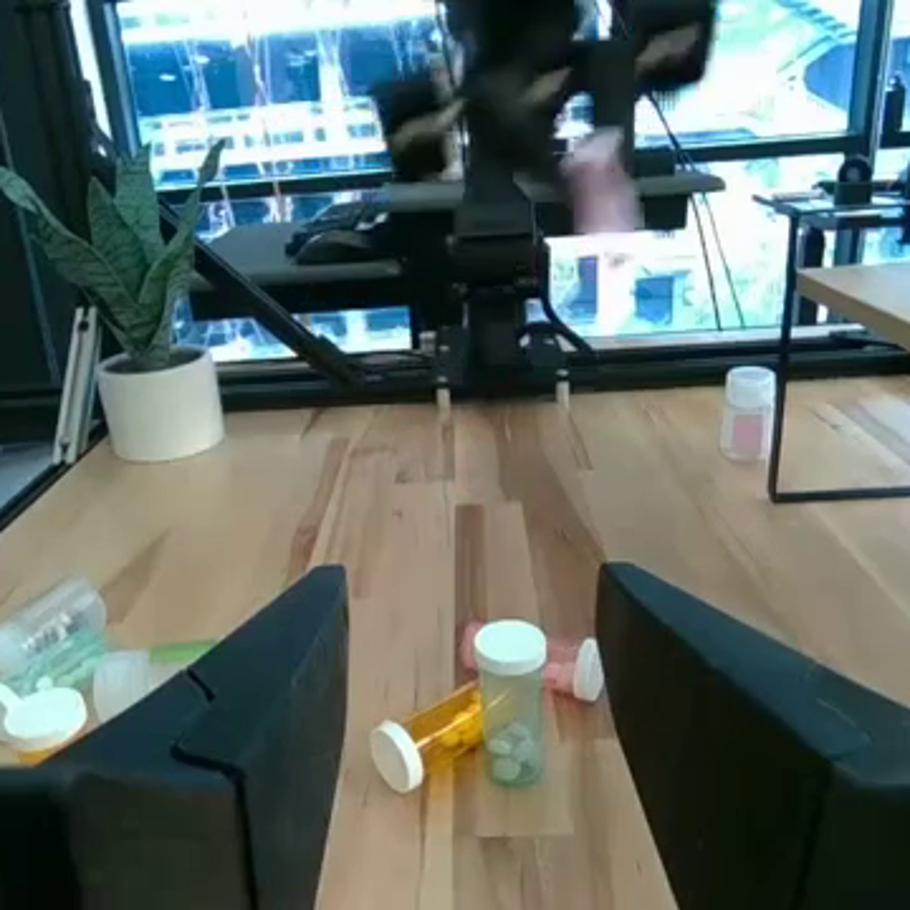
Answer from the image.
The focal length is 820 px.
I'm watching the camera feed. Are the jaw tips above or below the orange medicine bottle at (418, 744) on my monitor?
above
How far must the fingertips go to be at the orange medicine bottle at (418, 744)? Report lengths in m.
0.233 meters
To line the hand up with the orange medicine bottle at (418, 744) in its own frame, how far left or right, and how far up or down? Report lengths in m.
left by 0.008 meters / down by 0.163 meters
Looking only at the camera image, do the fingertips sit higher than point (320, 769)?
yes
